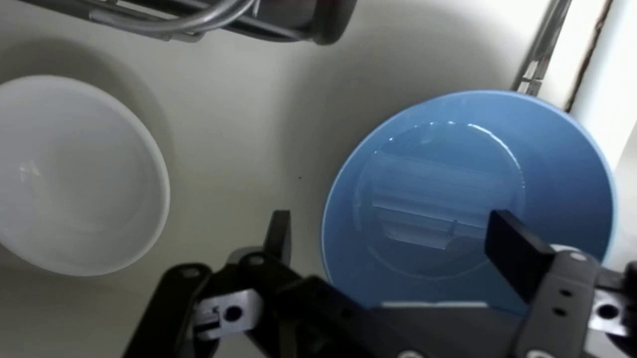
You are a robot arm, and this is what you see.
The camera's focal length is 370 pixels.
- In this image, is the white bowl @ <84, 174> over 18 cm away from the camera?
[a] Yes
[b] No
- [a]
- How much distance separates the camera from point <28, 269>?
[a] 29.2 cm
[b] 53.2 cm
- [a]
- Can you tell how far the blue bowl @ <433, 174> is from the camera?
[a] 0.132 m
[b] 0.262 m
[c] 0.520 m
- [b]
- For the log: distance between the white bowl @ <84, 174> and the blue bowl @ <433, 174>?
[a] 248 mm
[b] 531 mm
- [a]
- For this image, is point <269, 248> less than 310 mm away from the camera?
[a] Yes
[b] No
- [a]
